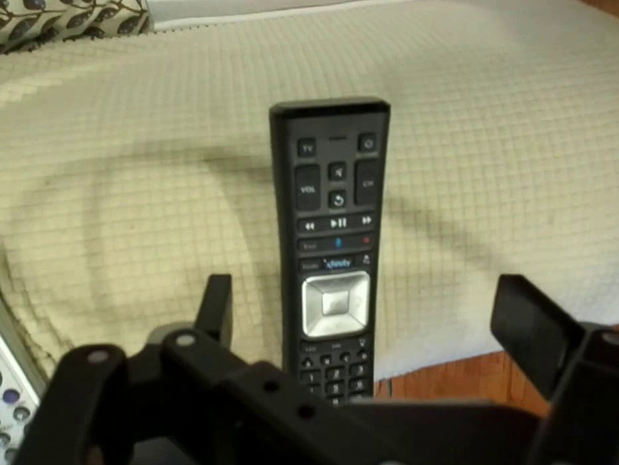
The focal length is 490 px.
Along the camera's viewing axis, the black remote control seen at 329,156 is 20.6 cm out.
